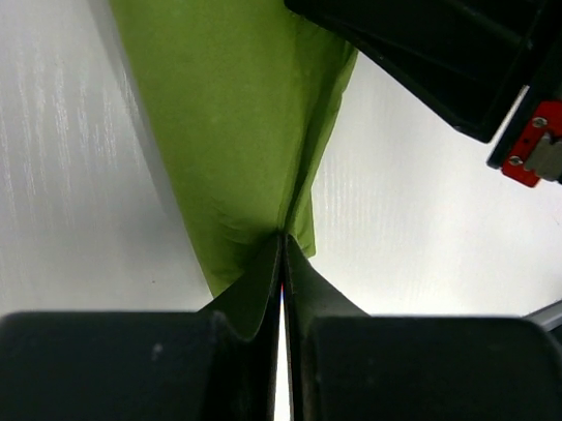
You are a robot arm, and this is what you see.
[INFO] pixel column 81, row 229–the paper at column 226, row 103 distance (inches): 2.3
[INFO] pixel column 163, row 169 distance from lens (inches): 5.1
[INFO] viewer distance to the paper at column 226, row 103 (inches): 5.0
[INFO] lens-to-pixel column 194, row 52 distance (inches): 4.6
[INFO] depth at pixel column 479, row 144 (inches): 8.1
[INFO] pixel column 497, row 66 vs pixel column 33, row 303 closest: pixel column 497, row 66
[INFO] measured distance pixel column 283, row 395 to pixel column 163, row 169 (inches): 4.7
